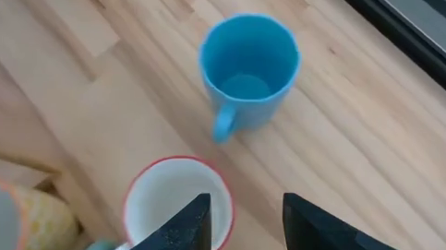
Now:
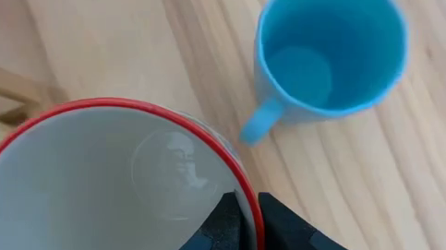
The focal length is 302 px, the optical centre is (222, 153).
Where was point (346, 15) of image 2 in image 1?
[252, 39]
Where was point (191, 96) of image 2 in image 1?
[166, 133]
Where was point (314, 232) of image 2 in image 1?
on the gripper
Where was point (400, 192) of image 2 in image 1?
[348, 151]
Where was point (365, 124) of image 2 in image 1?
[302, 111]
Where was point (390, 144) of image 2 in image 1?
[326, 119]
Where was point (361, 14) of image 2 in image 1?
[260, 35]
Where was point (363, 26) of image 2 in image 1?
[265, 42]
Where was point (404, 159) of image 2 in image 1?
[341, 126]
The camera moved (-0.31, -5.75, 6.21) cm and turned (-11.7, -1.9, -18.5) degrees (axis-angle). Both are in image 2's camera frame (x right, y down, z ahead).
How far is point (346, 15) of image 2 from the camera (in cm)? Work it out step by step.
Match in image 1: (252, 39)
Lens distortion: small
With the camera's turn undone = (252, 39) rotated by (11.7, 1.9, 18.5) degrees = (315, -19)
Parallax in y = -19 − 15 = -34 px
Pixels from centre = -19 − 153 = -172 px
Depth = (focal length × move down − pixels from centre × move ahead) ÷ parallax = (302 × (-5.75) − (-172) × 6.21) ÷ (-34) = (-1736.5 − (-1068.12)) ÷ (-34) = -668.38 ÷ (-34) = 19.7 cm
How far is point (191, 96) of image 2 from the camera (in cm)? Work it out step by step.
Match in image 1: (166, 133)
Lens distortion: small
With the camera's turn undone = (166, 133) rotated by (11.7, 1.9, 18.5) degrees = (194, 55)
Parallax in y = 55 − 96 = -41 px
Pixels from centre = 55 − 153 = -98 px
Depth = (focal length × move down − pixels from centre × move ahead) ÷ parallax = (302 × (-5.75) − (-98) × 6.21) ÷ (-41) = (-1736.5 − (-608.58)) ÷ (-41) = -1127.92 ÷ (-41) = 27.5 cm
